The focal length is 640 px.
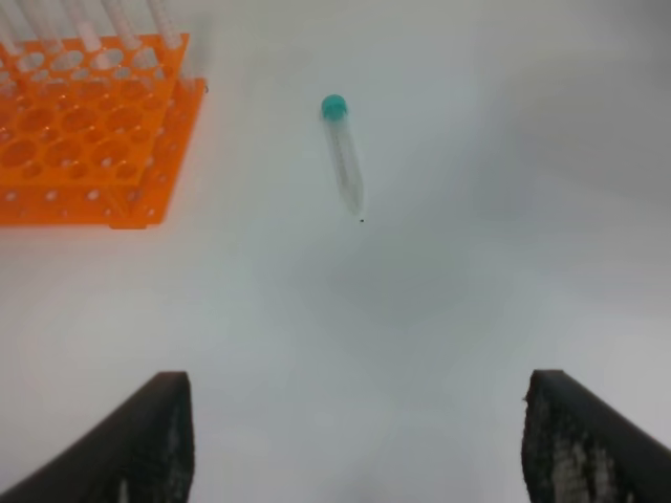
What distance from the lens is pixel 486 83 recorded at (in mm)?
552

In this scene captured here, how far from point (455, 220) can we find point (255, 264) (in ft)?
0.491

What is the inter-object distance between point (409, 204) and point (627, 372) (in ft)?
0.612

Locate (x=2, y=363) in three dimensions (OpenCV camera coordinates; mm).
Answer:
(-223, 74, 430)

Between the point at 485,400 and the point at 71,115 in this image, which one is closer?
the point at 485,400

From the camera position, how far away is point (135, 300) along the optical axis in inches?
17.76

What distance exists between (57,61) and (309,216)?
0.255m

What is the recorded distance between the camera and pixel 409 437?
0.379 metres

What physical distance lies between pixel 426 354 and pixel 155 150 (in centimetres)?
27.3

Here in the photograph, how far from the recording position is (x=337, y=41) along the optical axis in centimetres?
60.3

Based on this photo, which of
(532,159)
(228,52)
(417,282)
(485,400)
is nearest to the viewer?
(485,400)

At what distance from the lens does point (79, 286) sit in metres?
0.462

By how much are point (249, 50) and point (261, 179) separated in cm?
16.5

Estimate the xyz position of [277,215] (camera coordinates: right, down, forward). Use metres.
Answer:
(-0.046, -0.028, 0.486)

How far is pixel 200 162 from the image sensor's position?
0.524 m

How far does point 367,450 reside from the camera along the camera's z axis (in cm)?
37.6

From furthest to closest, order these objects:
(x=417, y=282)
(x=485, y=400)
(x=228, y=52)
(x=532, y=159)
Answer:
1. (x=228, y=52)
2. (x=532, y=159)
3. (x=417, y=282)
4. (x=485, y=400)

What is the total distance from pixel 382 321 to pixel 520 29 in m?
0.330

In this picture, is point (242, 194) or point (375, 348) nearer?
point (375, 348)

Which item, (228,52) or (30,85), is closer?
(30,85)

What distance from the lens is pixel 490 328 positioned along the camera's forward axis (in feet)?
1.366

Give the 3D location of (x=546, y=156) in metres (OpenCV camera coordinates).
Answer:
(0.162, -0.074, 0.498)

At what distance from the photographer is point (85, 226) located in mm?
494
